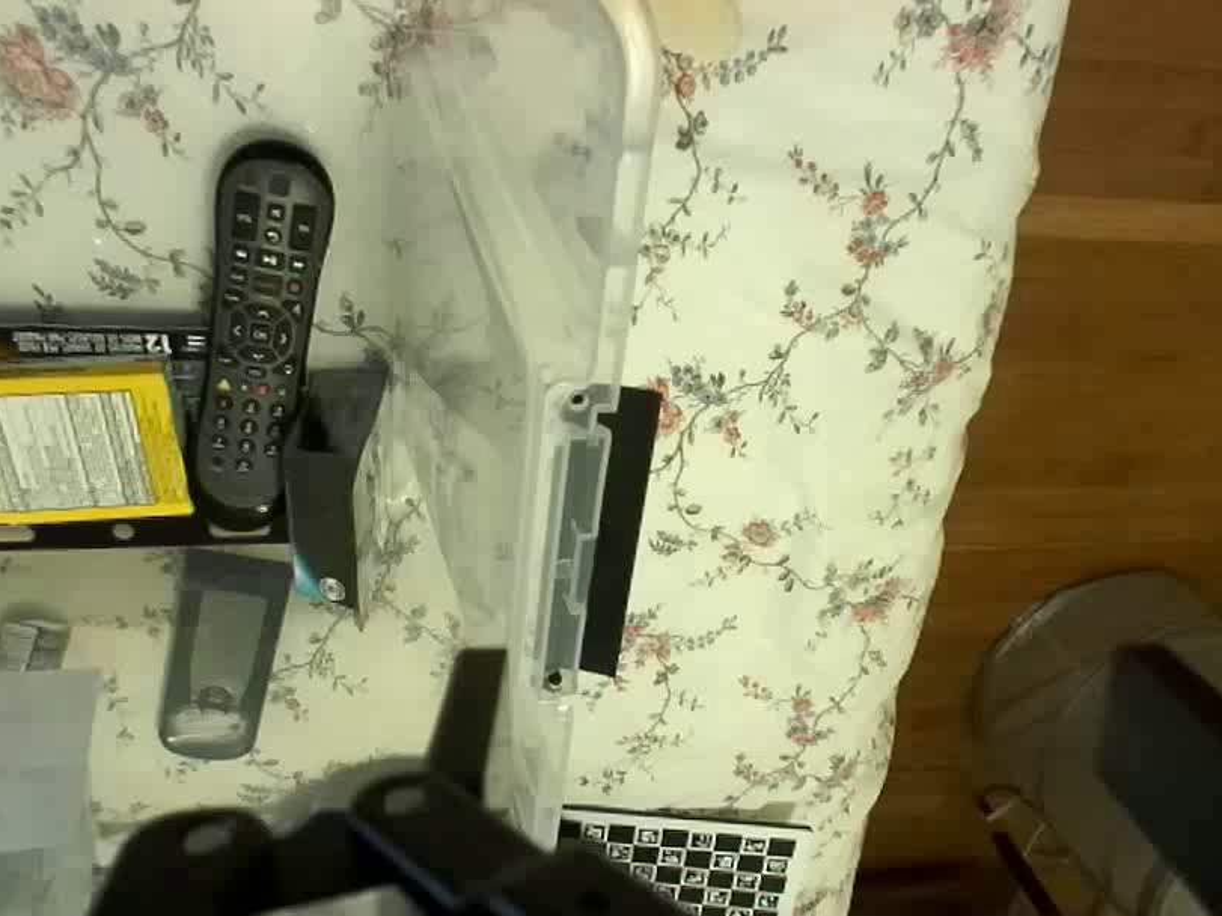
Q: What's the biggest dimension of the black remote? Roughly is fine.
A: It measures roughly 20 centimetres.
Q: How wide does the black remote measure? Roughly is fine.
A: Something like 4 centimetres.
Q: Say the depth of the black remote. Roughly is fine.
A: It's about 50 centimetres away.
